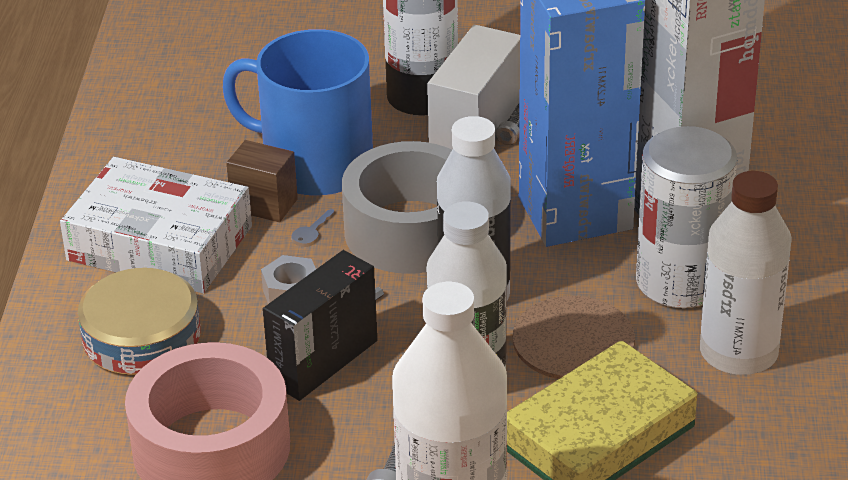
- the box at 579,115 camera range: 153 cm
- camera-to-sponge at 601,418 distance: 140 cm
- lens-to-spot at pixel 706,217 distance: 148 cm
- measured distance the spot at pixel 706,217 to the can at 681,211: 2 cm
